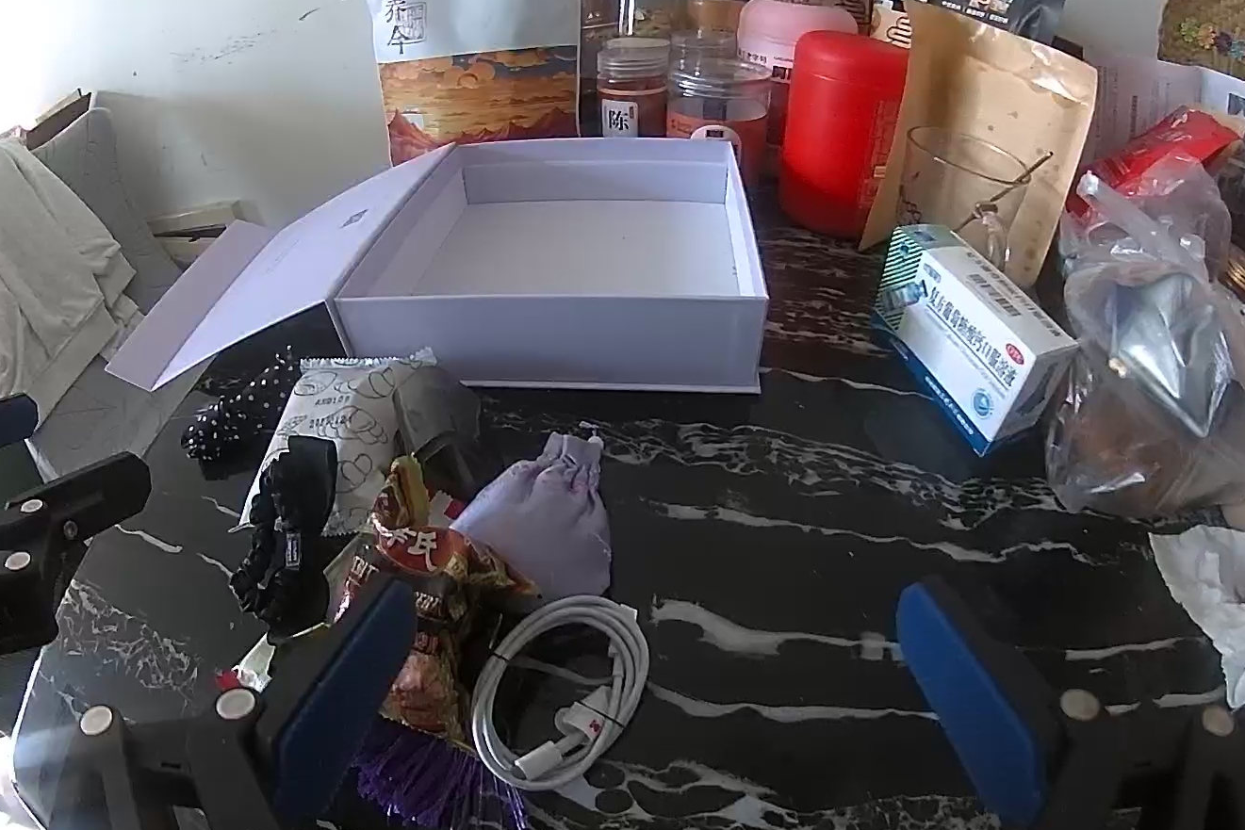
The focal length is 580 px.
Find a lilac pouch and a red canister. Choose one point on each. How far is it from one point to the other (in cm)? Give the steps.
Lilac pouch: pixel (542, 515), depth: about 21.2 cm
Red canister: pixel (845, 82), depth: about 34.3 cm
Gap across the image: about 32.0 cm
Depth gap = 34.3 - 21.2 = 13.1 cm
Distance = sqrt(gap across the image^2 + depth gap^2) = sqrt(32.0^2 + 13.1^2) = 34.6 cm
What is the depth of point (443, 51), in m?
0.376
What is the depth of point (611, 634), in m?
0.199
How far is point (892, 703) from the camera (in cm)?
19.1
